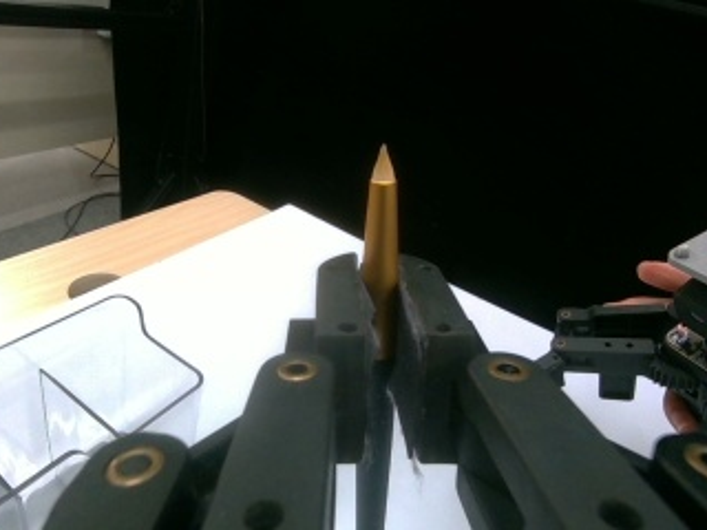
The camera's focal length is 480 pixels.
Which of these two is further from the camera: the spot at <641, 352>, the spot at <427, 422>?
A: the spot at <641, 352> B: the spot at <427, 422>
A
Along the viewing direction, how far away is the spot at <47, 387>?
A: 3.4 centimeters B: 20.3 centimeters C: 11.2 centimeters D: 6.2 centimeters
B
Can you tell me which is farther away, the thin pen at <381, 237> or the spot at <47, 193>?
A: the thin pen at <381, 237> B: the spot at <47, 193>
B
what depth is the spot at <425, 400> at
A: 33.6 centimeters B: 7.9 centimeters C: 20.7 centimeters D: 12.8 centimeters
B
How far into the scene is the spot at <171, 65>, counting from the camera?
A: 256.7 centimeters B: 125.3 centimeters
B
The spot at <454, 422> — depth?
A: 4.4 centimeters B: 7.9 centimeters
B
